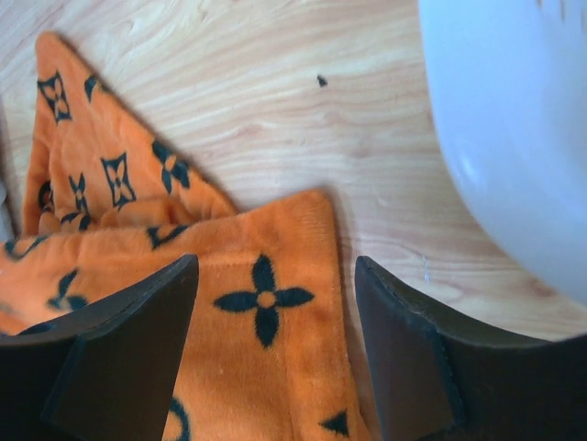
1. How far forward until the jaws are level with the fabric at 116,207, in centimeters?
Approximately 13.2 cm.
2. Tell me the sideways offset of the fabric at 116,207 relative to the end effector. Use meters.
Left: 0.149 m.
